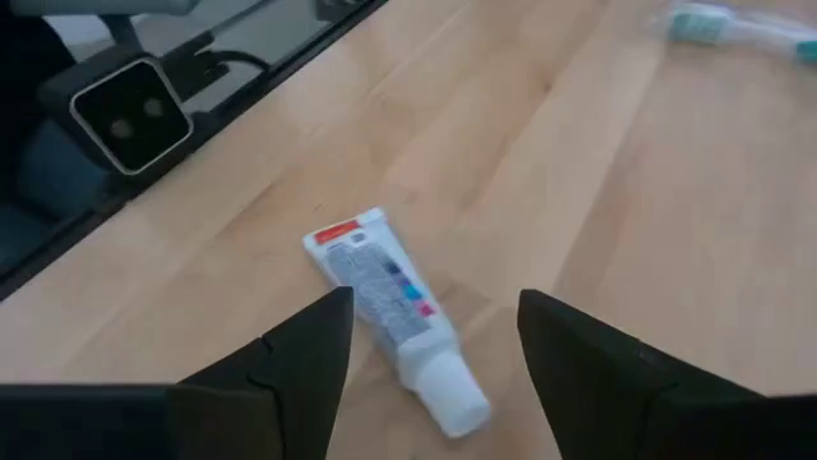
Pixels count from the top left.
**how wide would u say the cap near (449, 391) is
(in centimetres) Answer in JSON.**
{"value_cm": 1.6}

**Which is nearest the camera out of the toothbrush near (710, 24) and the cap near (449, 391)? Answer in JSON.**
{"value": "cap"}

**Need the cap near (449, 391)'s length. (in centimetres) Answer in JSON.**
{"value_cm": 2.3}

